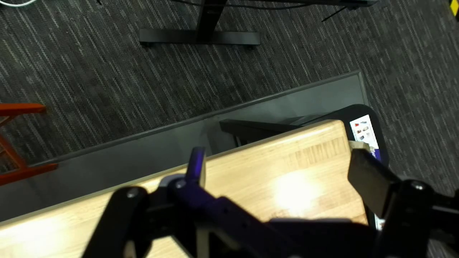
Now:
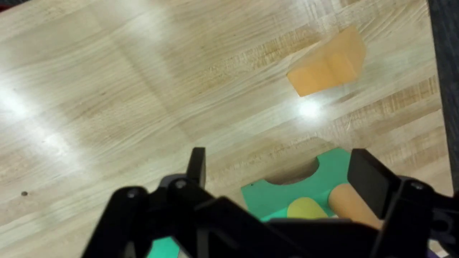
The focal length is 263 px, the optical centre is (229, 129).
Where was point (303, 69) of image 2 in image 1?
out of view
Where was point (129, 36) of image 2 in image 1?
hidden
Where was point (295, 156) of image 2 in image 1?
out of view
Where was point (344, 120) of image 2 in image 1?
out of view
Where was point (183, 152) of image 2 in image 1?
out of view
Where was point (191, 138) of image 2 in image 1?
out of view
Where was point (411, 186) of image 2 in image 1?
on the gripper
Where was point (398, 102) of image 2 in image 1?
out of view
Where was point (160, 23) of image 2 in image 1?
hidden
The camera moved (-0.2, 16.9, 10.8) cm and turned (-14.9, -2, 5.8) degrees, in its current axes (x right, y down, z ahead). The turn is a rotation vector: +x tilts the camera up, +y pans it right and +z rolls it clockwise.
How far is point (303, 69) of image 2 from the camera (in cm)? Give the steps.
Same point in image 1: out of view, so can't triangulate
Estimated depth ≈ 32.4 cm
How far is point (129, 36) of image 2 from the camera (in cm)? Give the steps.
Same point in image 1: hidden, so can't triangulate
Estimated depth ≈ 30.0 cm
